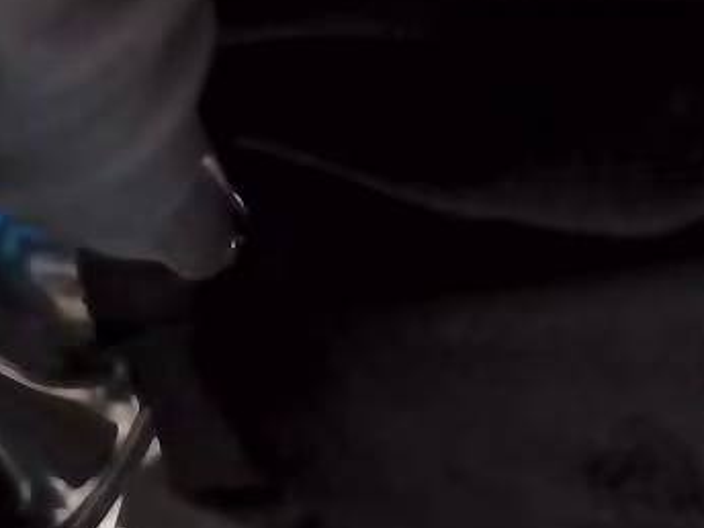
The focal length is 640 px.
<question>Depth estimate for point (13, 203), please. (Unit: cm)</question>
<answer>7.8 centimeters</answer>
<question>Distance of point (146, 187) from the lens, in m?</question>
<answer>0.083 meters</answer>
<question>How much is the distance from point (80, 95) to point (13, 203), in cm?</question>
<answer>2.1 centimeters</answer>
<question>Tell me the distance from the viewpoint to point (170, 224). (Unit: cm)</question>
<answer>9.1 centimeters</answer>
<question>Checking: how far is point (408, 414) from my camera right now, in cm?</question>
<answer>13.9 centimeters</answer>
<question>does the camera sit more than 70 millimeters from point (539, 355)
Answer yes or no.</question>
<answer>yes</answer>
